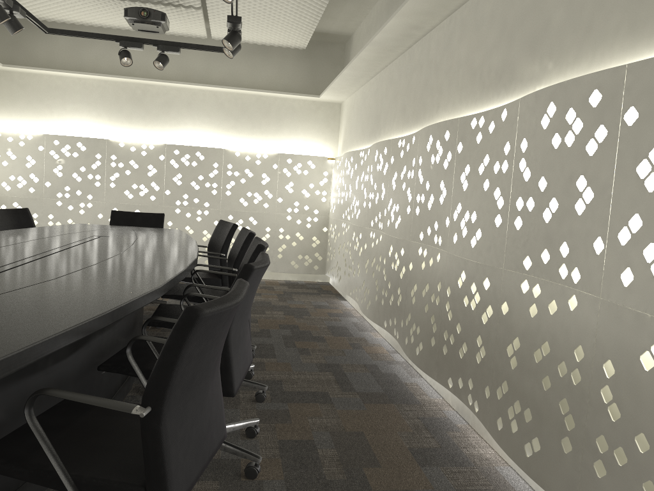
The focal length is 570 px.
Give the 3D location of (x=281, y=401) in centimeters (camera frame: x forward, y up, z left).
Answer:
(271, -74, 22)

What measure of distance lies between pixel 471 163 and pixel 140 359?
5.34 feet

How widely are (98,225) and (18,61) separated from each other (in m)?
2.78

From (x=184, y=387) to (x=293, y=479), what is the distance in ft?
3.09

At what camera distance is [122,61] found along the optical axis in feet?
14.3

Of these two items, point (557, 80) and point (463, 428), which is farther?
point (463, 428)

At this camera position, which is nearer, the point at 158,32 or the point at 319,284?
the point at 158,32

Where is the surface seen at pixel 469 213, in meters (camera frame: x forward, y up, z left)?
(2.52, 0.14, -0.63)

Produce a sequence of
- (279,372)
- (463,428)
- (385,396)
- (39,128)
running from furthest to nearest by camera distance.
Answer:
(39,128) > (279,372) > (385,396) > (463,428)

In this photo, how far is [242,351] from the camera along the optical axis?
1994 millimetres

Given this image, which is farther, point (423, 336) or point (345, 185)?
point (345, 185)

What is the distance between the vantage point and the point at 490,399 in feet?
7.38

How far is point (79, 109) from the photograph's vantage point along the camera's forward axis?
591cm

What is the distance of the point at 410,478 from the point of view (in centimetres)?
204

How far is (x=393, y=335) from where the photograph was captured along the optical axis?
12.1ft

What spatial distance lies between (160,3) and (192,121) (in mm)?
1488

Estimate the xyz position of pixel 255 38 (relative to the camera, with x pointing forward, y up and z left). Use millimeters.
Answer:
(5620, 2057, 713)

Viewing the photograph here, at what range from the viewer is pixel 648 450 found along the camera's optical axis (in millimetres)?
1400

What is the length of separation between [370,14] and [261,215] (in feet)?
7.61

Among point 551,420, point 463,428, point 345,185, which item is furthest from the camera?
point 345,185

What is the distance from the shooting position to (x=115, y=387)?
2452mm

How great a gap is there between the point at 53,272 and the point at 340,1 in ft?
12.5

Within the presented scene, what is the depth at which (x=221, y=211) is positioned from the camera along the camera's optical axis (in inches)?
240
